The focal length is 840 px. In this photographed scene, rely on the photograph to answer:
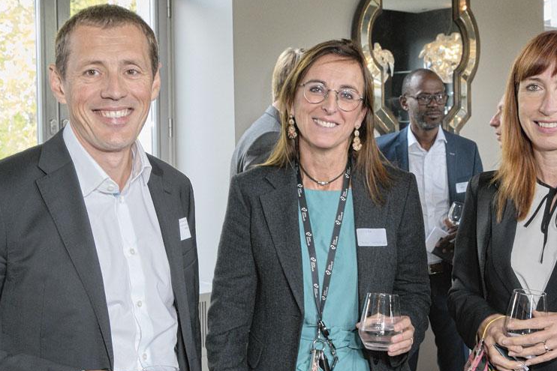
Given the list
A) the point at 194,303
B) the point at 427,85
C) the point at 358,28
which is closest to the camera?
the point at 194,303

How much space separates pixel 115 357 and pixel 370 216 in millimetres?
744

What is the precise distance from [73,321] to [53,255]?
13 cm

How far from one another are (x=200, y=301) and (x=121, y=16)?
10.3 ft

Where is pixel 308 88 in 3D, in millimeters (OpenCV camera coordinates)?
(75, -237, 2066)

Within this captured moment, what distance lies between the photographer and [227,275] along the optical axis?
2.03m

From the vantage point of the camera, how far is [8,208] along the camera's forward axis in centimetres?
151

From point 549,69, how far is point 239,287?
2.98ft

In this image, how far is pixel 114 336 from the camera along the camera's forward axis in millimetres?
1579

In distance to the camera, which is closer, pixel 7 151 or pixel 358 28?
pixel 7 151

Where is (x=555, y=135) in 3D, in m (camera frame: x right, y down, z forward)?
(0.66, -0.12, 1.97)

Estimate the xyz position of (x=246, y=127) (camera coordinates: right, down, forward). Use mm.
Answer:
(-173, -320, 4646)

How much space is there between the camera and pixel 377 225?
6.69 ft

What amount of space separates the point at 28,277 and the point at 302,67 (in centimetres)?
89

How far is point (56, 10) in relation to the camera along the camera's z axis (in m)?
4.39

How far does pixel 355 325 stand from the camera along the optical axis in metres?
1.99

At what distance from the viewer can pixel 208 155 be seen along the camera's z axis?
4745mm

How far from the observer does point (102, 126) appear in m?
1.66

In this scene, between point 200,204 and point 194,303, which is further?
point 200,204

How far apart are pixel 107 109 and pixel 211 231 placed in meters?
3.11

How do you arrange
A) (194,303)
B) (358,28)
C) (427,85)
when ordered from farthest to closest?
(358,28) > (427,85) > (194,303)

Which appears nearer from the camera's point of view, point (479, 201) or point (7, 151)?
point (479, 201)

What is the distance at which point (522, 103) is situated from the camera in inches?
79.5
